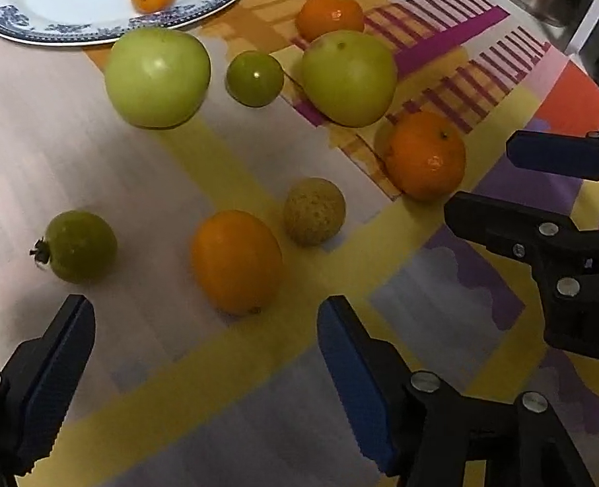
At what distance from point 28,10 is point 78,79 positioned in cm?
9.3

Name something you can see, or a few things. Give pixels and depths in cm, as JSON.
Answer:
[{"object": "orange", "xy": [236, 262], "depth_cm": 13.6}]

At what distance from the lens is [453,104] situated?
0.799ft

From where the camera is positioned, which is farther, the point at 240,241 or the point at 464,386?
the point at 464,386

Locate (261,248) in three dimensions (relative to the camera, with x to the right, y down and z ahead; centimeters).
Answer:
(-1.3, 0.2, 14.1)

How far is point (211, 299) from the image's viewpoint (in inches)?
5.61

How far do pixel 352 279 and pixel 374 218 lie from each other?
0.033 metres

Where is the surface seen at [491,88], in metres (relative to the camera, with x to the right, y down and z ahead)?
(0.150, -0.108, 0.265)

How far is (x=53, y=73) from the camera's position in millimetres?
186

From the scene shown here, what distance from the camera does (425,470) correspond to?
6.0 centimetres

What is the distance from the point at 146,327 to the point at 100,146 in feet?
0.301

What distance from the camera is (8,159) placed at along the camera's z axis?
0.517ft

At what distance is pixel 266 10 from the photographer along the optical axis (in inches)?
9.78

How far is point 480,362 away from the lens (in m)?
0.168

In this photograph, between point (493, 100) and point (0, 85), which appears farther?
point (493, 100)

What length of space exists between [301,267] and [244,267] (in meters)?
0.038

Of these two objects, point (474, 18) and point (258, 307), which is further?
point (474, 18)

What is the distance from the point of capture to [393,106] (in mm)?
228
